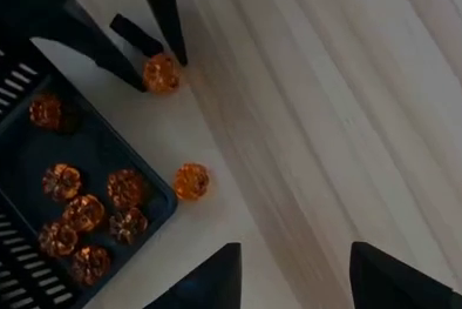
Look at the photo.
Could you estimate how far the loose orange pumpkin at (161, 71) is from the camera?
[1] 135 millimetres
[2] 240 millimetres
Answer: 2
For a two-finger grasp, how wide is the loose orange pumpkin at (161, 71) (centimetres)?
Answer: 2.3 centimetres
